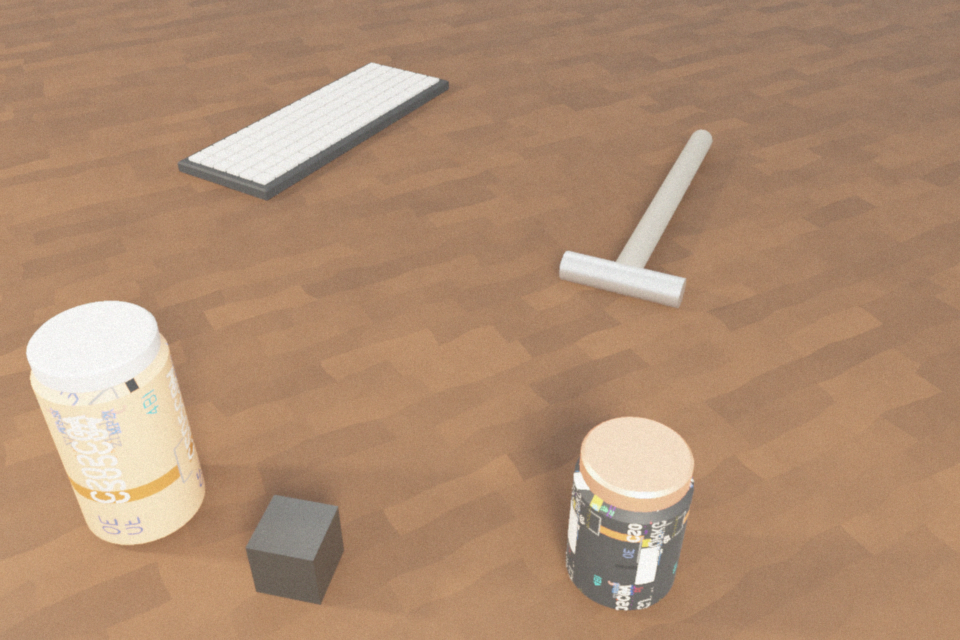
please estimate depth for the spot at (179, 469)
55 cm.

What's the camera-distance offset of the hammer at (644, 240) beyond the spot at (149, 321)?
31 cm.

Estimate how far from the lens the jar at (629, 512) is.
48 cm.

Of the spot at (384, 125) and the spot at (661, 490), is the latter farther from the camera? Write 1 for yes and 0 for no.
0

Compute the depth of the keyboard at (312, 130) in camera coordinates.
104 cm.

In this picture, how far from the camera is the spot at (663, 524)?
48 cm.

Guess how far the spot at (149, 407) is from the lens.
51 cm.

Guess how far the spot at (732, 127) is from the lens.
109 cm.

